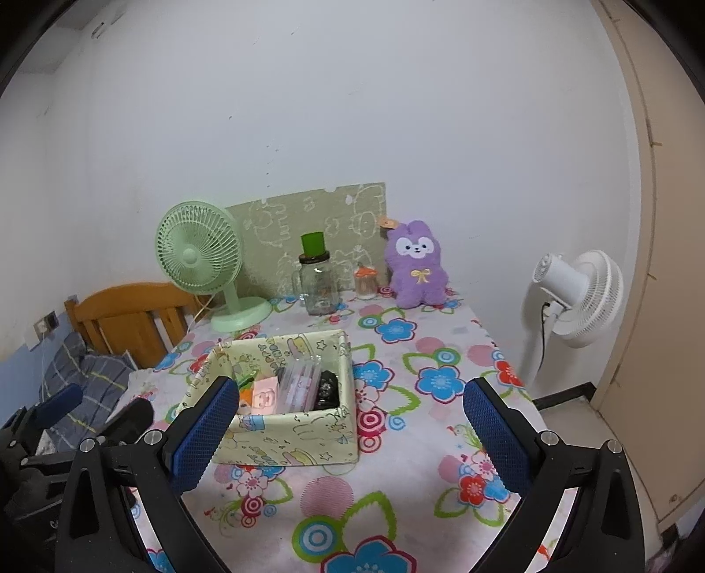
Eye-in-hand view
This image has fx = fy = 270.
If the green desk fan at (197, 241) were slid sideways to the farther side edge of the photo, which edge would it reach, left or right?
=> Right.
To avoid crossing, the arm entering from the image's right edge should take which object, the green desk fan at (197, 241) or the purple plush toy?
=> The purple plush toy.
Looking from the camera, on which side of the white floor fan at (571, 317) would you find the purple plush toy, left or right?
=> Left.
